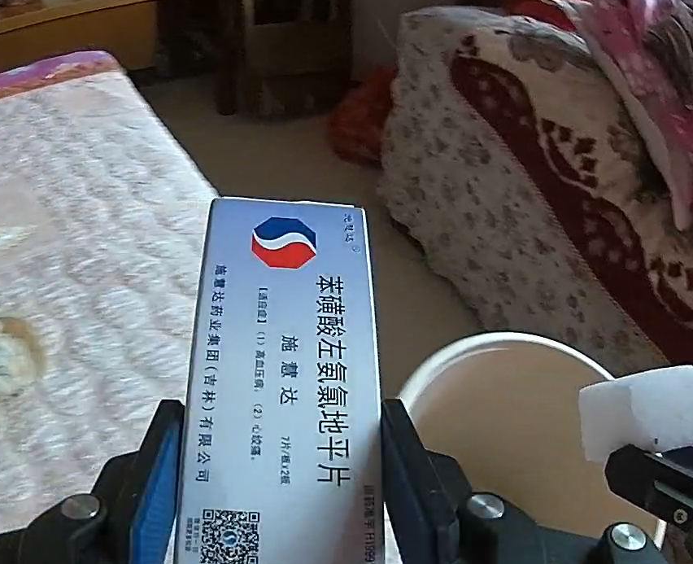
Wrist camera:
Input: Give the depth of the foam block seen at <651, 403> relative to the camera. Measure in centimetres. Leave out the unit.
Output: 14.3
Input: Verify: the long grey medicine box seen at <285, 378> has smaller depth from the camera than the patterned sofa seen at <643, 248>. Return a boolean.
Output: true
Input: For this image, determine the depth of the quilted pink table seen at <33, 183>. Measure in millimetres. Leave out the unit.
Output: 371
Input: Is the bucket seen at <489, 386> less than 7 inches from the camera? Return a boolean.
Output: false
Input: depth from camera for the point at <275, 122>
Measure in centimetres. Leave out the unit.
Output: 143.0
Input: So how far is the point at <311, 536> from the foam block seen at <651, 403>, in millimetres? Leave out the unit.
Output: 122
